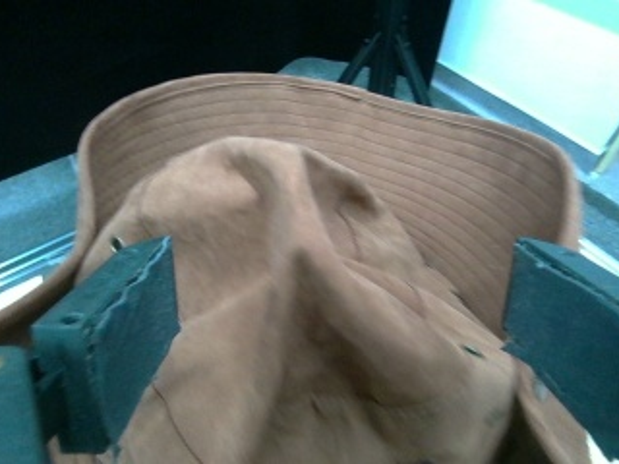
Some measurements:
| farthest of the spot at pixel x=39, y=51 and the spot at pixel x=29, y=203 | spot at pixel x=29, y=203 |
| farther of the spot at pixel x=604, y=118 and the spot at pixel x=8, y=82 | spot at pixel x=604, y=118 |
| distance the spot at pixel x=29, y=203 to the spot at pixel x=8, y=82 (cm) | 43 |
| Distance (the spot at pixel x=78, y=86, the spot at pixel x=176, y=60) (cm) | 30 |
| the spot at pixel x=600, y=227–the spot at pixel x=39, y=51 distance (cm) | 172 |
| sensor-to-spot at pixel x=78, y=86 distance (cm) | 115 |
